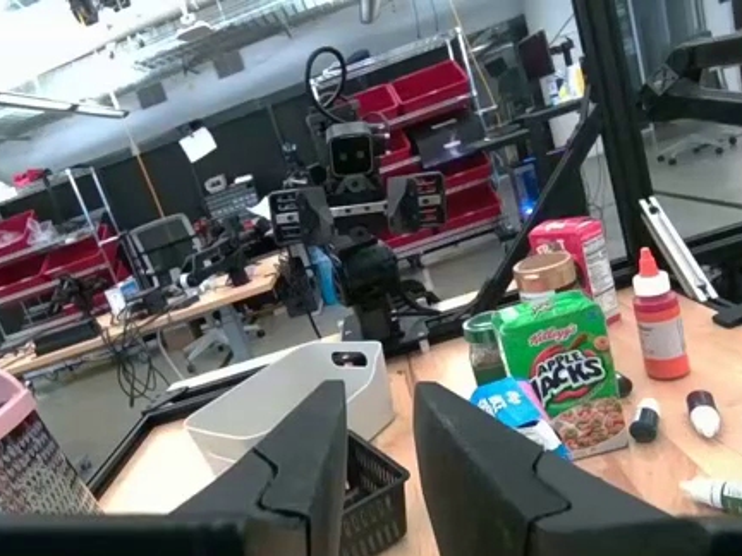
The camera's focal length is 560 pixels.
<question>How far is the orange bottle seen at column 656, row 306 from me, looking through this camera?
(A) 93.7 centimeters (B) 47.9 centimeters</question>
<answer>(B)</answer>
